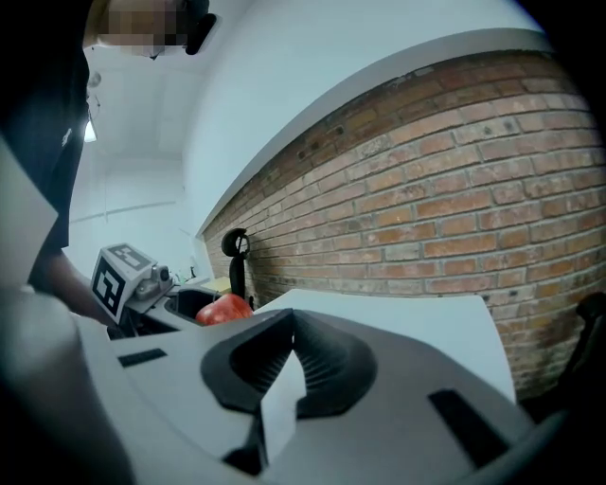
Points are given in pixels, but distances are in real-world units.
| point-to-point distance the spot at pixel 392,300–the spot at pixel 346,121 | 62.5 cm |
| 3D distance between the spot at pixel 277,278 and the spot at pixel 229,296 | 67.5 cm |
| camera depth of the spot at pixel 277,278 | 83.7 cm |
